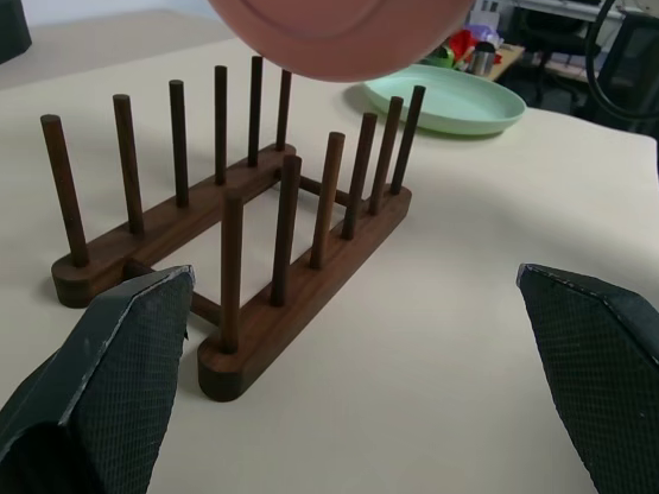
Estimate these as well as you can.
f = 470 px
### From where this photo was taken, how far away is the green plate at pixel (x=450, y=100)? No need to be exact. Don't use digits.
twenty-three inches

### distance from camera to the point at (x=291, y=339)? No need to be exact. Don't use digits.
nine inches

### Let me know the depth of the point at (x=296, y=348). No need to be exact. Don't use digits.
nine inches

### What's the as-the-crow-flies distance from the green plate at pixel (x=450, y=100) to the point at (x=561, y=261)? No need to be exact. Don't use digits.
thirteen inches

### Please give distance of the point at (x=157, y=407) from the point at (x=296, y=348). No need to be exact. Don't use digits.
six inches

